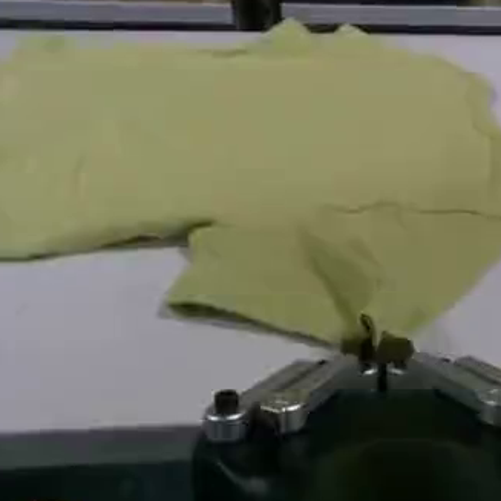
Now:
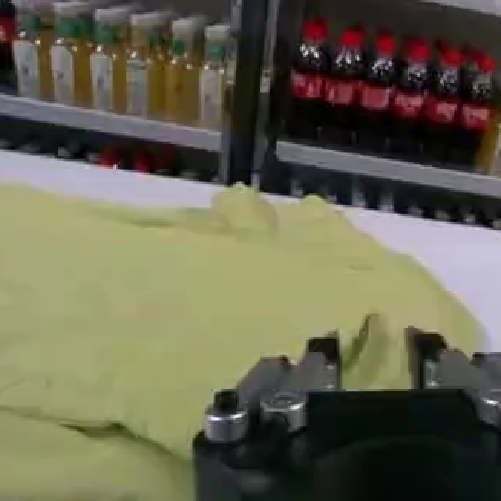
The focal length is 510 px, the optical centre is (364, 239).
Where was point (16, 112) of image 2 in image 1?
[31, 15]
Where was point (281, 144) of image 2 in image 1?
[285, 6]
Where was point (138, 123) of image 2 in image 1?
[149, 7]
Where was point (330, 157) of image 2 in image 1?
[333, 10]
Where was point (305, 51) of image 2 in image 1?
out of view
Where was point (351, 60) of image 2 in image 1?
out of view
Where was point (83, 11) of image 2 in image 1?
out of view
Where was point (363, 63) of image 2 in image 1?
out of view
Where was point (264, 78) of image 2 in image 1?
out of view
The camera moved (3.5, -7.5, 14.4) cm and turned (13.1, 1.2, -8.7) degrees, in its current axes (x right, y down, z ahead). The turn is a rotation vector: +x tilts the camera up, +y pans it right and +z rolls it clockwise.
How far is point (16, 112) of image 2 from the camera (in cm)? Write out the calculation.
Same point in image 1: (31, 15)
Lens distortion: too large to triangulate
Depth by eye ≈ 101.4 cm
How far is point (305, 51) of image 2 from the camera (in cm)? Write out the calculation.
Same point in image 1: out of view, so can't triangulate
Depth by eye ≈ 101.2 cm
